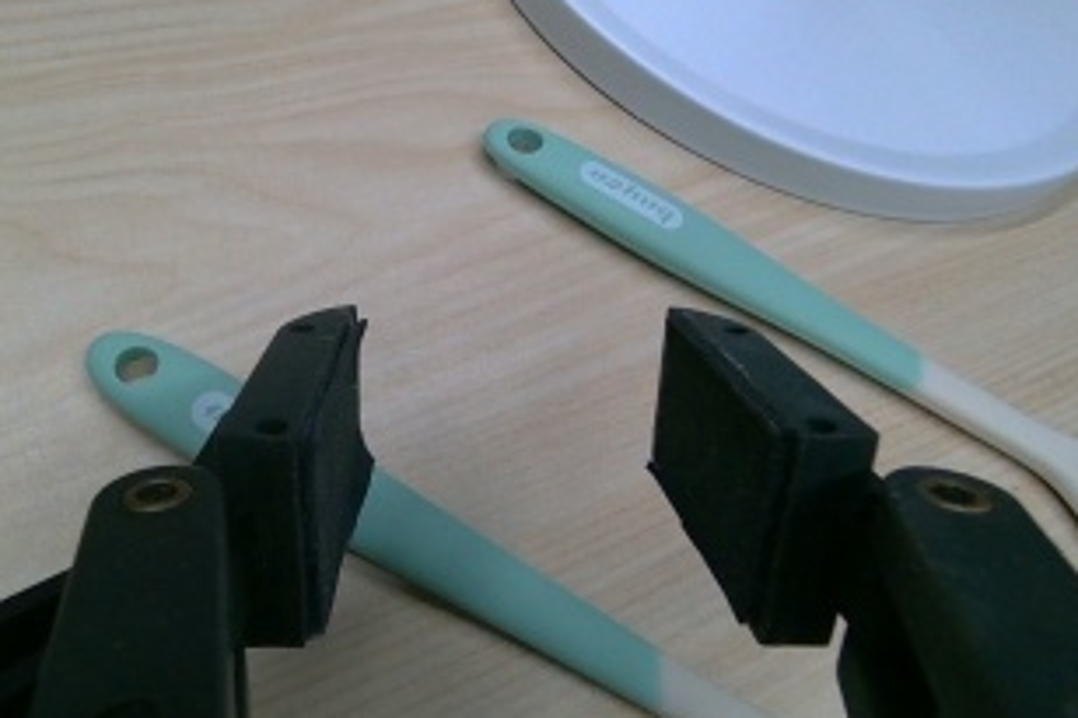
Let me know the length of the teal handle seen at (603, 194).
About 10.5 cm
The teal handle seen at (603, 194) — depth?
About 16.2 cm
